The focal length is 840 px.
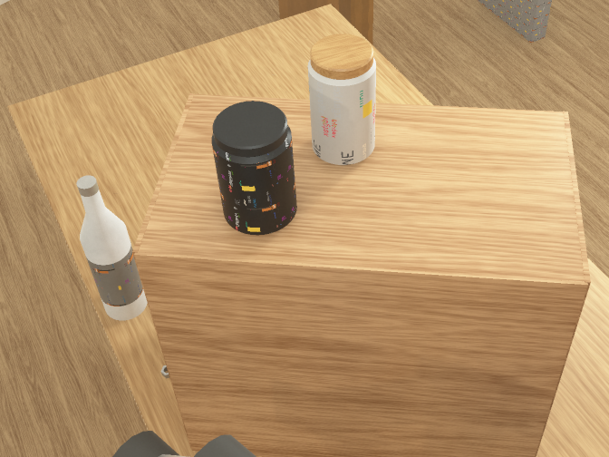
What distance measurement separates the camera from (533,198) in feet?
3.30

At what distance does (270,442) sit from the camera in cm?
125.6

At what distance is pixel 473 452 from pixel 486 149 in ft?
1.46

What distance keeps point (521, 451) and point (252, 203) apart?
22.05 inches

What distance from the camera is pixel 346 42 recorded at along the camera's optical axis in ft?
3.25

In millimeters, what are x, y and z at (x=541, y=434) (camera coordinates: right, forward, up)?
(327, 1146, -284)

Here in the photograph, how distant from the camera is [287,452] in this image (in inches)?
50.17

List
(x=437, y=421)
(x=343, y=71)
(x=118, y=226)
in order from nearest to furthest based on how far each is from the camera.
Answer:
(x=343, y=71) → (x=437, y=421) → (x=118, y=226)

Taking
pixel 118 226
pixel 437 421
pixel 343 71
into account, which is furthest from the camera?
pixel 118 226

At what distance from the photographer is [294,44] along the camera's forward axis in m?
2.05

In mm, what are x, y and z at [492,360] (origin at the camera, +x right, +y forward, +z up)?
(234, 1034, -164)

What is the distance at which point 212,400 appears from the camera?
3.902 ft

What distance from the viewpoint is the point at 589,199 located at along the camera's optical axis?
2.69 metres

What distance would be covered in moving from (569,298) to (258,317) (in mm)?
369

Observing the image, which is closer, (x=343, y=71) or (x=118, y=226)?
(x=343, y=71)

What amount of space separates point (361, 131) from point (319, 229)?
0.14 metres

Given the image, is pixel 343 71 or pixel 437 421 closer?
pixel 343 71

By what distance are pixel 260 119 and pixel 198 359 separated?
0.37 m

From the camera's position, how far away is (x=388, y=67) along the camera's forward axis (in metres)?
1.97

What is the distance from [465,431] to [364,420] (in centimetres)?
14.1

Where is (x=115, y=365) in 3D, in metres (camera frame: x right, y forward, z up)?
(-0.524, 2.338, -0.381)

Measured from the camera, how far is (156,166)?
176.5 centimetres

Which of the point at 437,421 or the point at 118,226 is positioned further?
the point at 118,226
